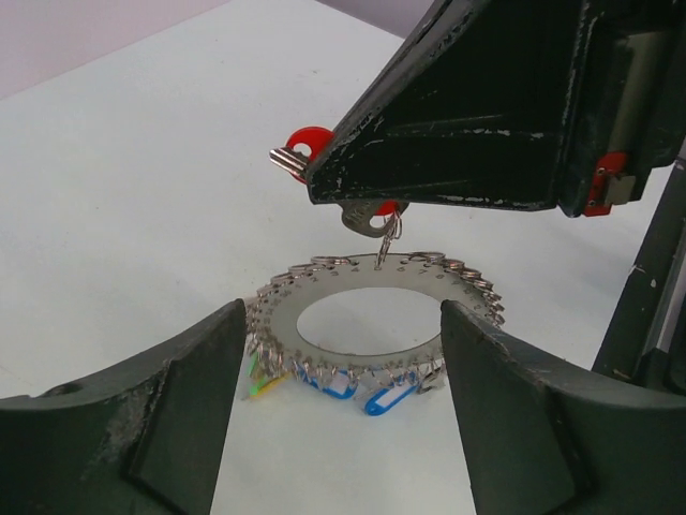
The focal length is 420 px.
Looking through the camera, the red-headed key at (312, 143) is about 5.6 in away.
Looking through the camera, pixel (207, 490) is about 4.3 in away.
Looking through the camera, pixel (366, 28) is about 26.7 in away.
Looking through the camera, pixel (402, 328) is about 14.5 in away.
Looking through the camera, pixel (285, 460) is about 11.8 in away.
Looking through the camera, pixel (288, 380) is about 13.2 in away.
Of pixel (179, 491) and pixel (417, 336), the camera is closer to pixel (179, 491).
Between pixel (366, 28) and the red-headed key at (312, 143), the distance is 25.0 in.
